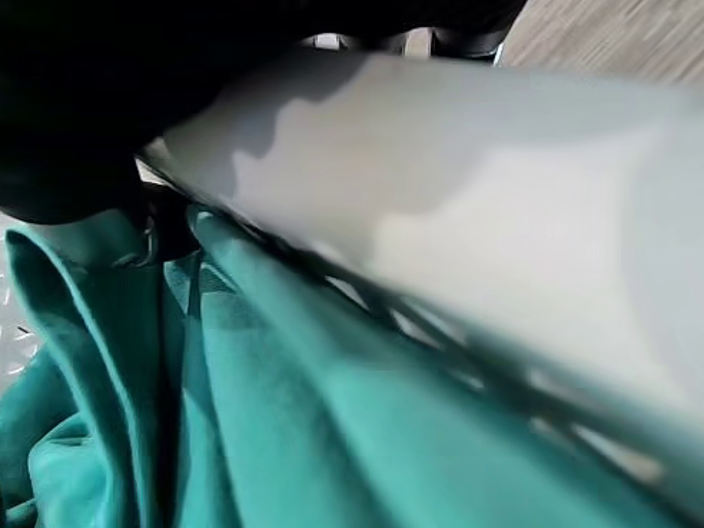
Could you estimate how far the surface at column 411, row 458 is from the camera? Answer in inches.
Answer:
Approximately 2.5 inches.
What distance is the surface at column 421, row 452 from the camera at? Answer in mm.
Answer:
The surface at column 421, row 452 sits about 63 millimetres away.
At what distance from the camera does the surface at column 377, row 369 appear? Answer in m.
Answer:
It's 0.069 metres away.
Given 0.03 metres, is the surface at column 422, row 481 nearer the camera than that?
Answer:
No.
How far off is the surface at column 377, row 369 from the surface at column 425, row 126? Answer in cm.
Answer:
Around 3.7 centimetres.
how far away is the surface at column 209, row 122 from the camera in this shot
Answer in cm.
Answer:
Around 7.7 centimetres.
